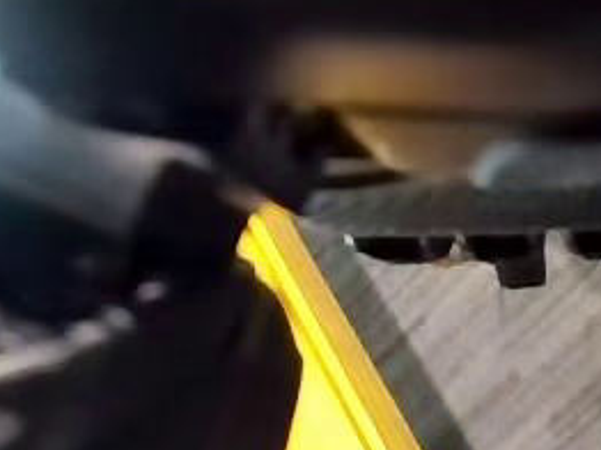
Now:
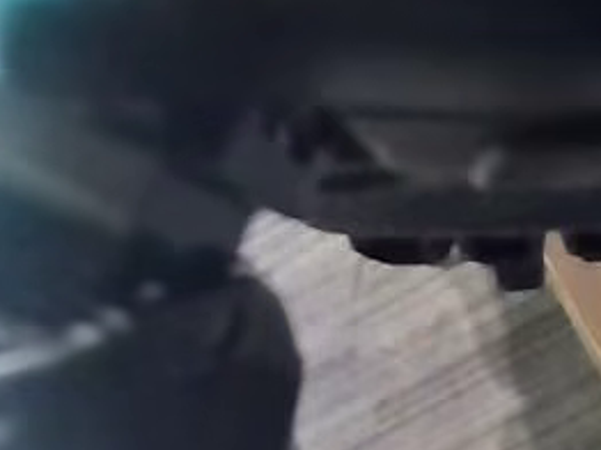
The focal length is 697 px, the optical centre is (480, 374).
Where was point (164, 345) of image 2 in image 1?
on the gripper
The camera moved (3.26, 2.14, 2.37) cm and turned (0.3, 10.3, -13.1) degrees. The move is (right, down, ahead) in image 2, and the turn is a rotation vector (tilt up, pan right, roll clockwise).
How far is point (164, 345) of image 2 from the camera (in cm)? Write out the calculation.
In image 1: it moves with the camera, so can't triangulate
Depth ≈ 6.8 cm
